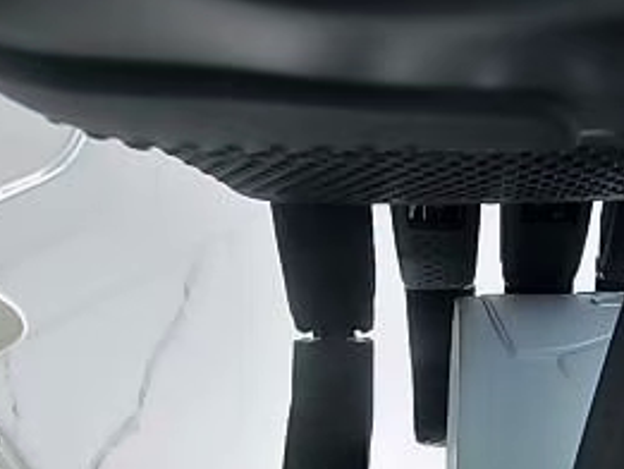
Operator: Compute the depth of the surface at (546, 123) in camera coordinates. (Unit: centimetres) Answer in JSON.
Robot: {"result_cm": 5.7}
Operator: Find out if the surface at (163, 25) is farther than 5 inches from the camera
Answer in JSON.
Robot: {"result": false}
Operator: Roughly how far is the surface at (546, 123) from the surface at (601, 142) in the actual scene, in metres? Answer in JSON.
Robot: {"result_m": 0.017}
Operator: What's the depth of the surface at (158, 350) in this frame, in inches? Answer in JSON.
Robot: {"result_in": 36.5}
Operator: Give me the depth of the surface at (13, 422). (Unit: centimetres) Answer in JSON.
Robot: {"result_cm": 87.2}
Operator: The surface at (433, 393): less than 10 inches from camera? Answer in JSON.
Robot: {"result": true}
